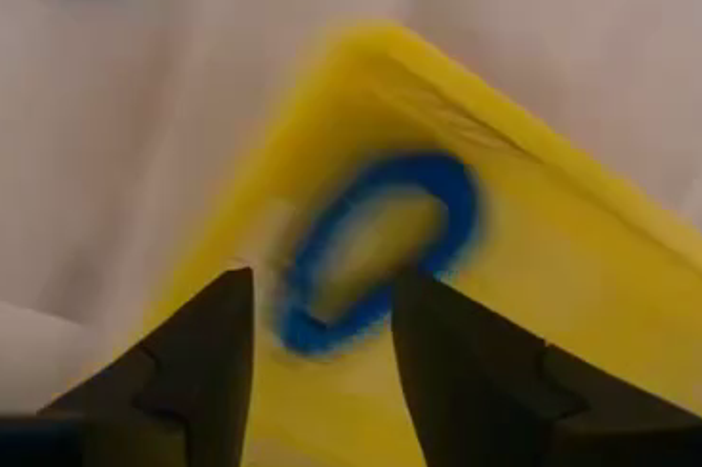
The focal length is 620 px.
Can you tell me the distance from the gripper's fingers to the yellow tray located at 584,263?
8.5 centimeters
